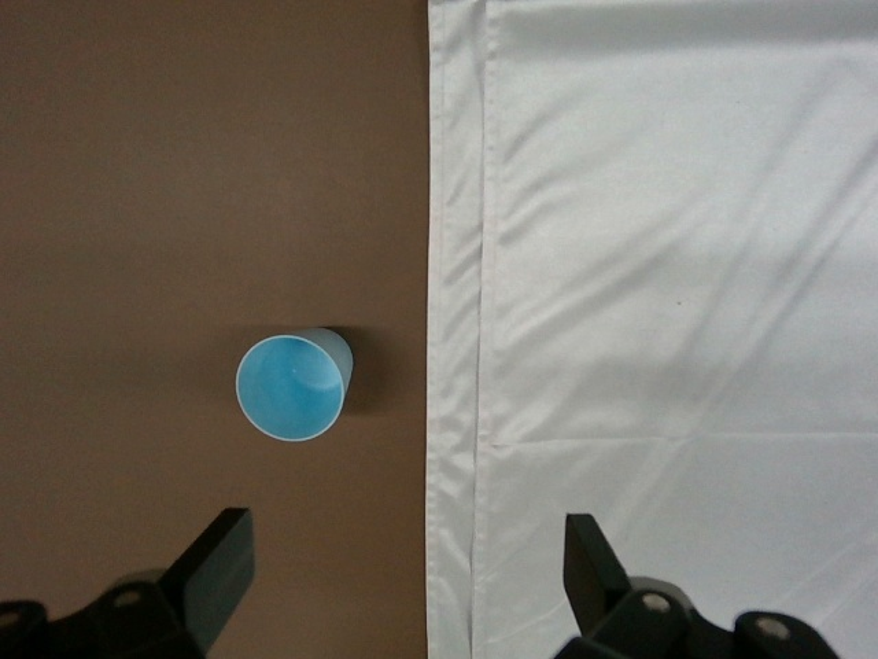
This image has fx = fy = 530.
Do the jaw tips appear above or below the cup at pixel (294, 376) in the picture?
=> below
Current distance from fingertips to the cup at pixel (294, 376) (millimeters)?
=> about 309 millimeters
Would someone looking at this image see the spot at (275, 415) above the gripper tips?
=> yes
